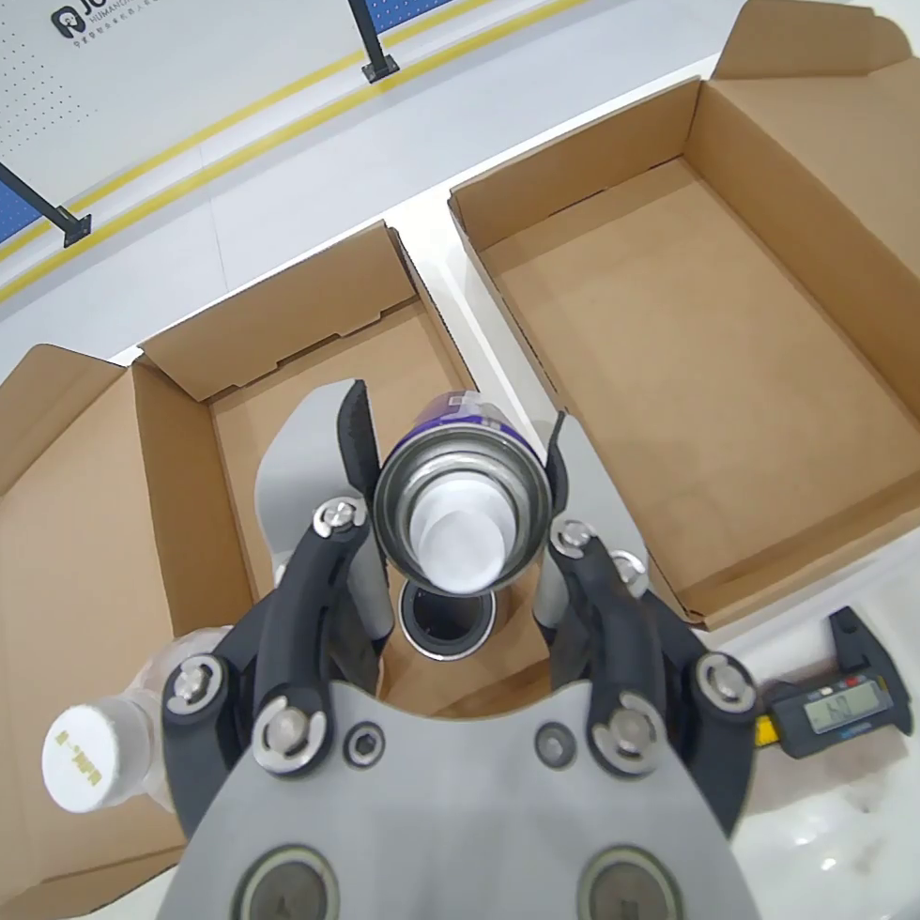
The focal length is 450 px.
Tell me if the white cap near (463, 522) would slide into a 4 cm opening without touching the sides. Reply YES or NO.
YES
